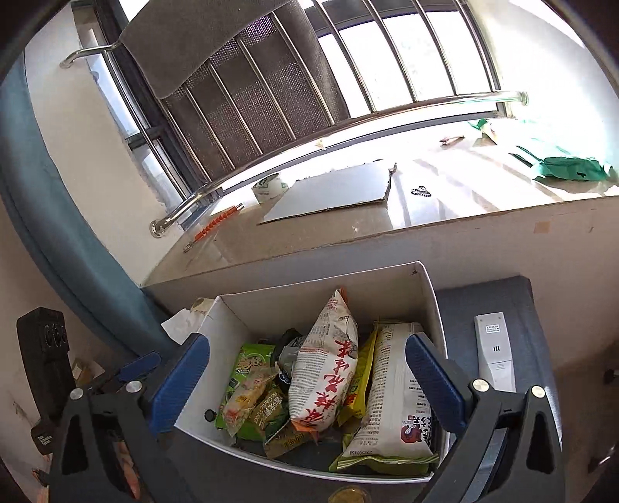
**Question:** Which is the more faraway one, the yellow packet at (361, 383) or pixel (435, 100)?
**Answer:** pixel (435, 100)

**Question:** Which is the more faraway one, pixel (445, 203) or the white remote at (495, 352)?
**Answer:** pixel (445, 203)

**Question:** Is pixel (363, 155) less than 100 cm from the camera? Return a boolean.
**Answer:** true

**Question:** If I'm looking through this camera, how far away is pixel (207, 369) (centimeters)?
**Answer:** about 29.2 cm

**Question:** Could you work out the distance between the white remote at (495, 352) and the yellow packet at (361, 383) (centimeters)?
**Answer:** about 16.7 cm

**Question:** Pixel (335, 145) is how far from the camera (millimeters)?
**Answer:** about 725 mm

